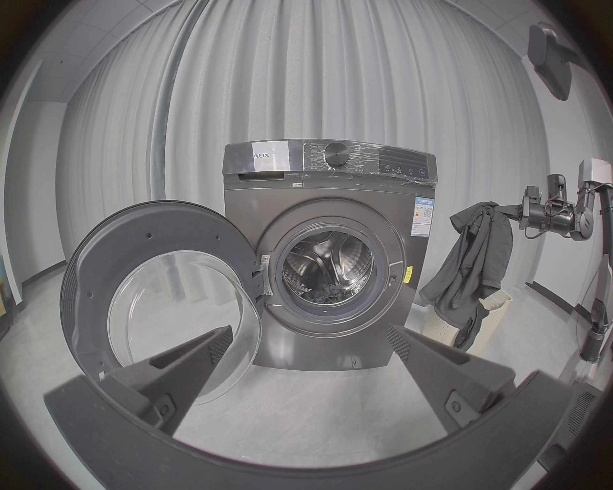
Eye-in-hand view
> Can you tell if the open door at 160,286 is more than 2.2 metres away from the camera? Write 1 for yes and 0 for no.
0
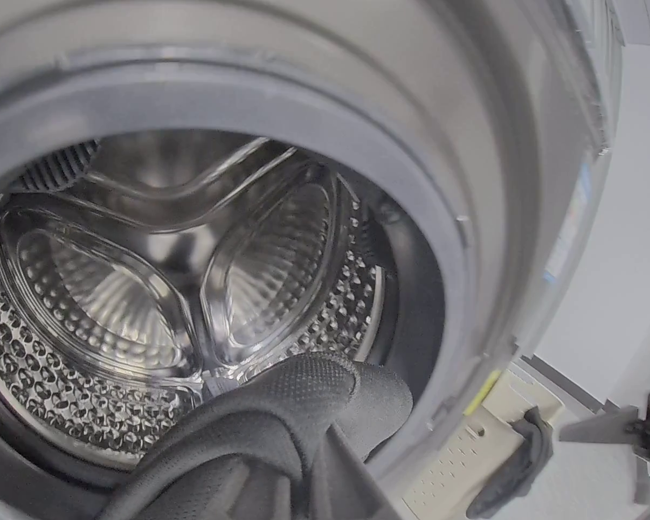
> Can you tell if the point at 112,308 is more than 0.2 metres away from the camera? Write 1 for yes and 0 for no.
1
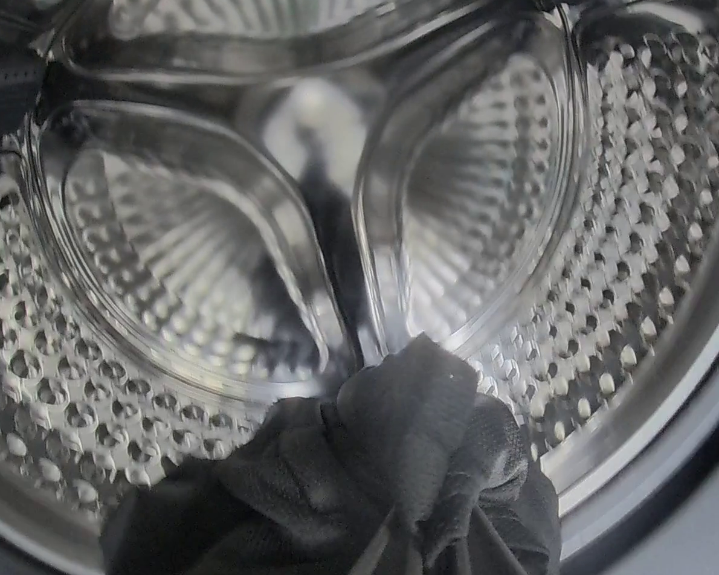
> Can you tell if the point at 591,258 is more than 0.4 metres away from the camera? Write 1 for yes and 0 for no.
0
